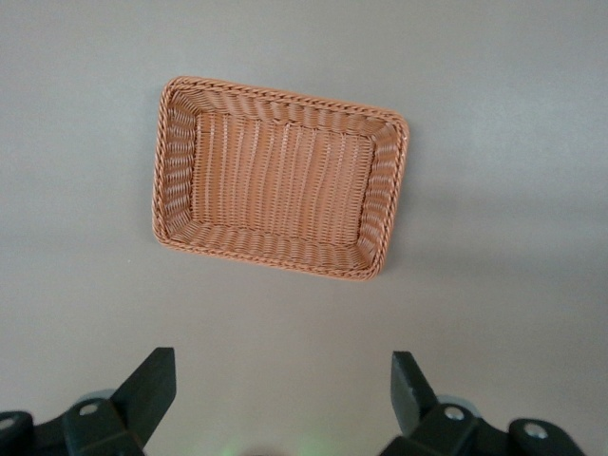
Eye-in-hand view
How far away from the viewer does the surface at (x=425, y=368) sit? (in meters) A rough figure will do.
The camera is 0.64 m from the surface at (x=425, y=368).
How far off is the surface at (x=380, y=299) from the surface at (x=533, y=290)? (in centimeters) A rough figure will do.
Around 25 cm.
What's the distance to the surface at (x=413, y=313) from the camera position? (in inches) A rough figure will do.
It's roughly 24 in from the lens.
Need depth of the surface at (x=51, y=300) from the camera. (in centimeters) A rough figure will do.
Somewhere near 63 cm.
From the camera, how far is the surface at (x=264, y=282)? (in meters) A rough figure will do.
Maybe 0.61 m.
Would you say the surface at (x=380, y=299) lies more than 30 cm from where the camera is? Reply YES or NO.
YES
